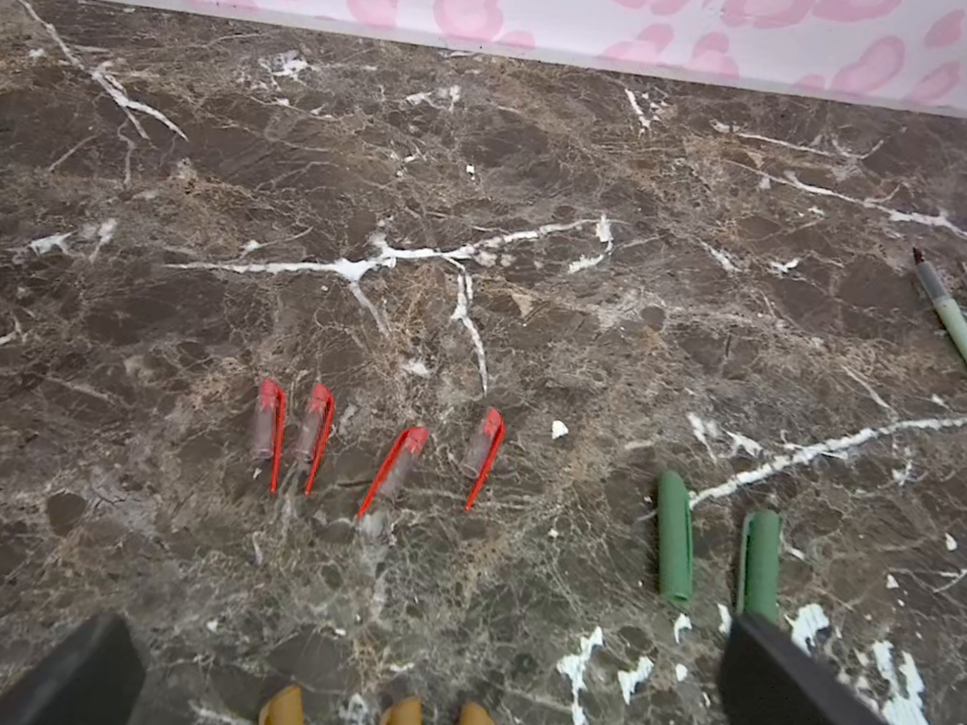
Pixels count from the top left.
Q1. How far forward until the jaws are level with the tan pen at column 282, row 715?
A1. 8.6 centimeters

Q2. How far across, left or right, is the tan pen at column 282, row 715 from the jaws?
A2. 5.2 centimeters left

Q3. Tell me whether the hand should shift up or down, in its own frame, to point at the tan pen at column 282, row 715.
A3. down

